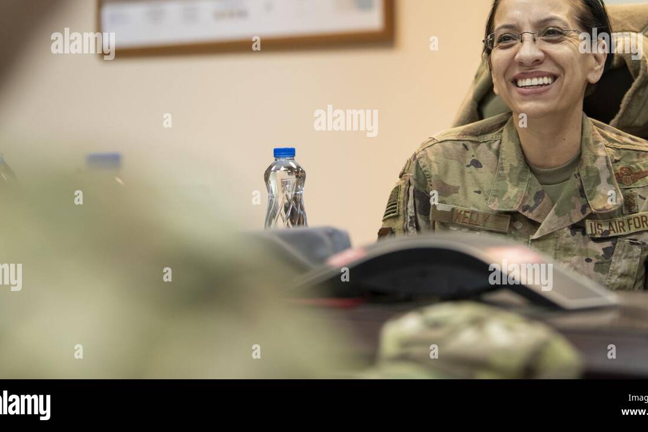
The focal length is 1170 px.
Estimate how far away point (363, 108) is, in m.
2.371
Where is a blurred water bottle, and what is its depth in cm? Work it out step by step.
Location: (285, 191)
Opposite edges: (285, 147), (285, 227)
Apparent size = 227 - 147 = 80 px
Actual size ~ 12.4 cm
Distance = focal length * actual size / apparent size = 1170 * 12.4 / 80 = 181.3 cm
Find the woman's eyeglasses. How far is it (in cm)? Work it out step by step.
Location: (517, 38)
Opposite edges: (483, 42), (581, 31)
Apparent size = sqrt((581 - 483)**2 + (42 - 31)**2) = 99 px
Actual size ~ 14.1 cm
Distance = focal length * actual size / apparent size = 1170 * 14.1 / 99 = 166.6 cm
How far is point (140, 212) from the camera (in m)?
0.712
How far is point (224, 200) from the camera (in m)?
0.716
